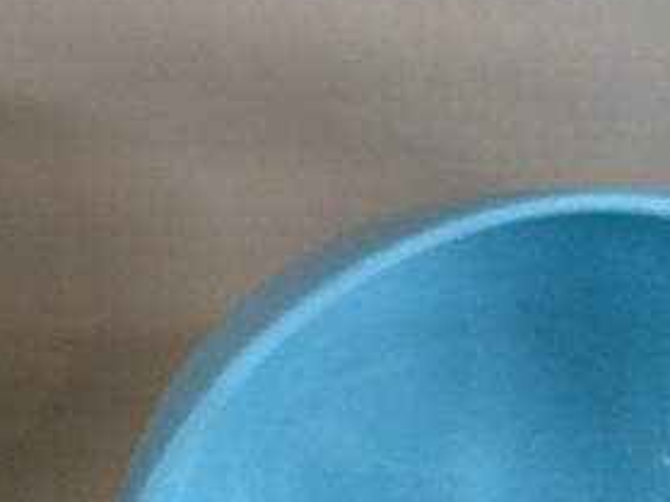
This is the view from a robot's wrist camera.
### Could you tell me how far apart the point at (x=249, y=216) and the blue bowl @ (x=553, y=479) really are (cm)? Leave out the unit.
13.0

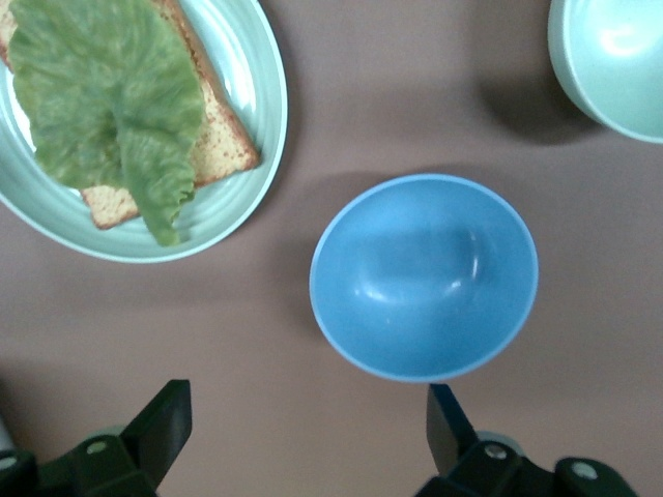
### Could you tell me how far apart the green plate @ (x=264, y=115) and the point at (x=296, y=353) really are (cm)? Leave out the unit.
18.2

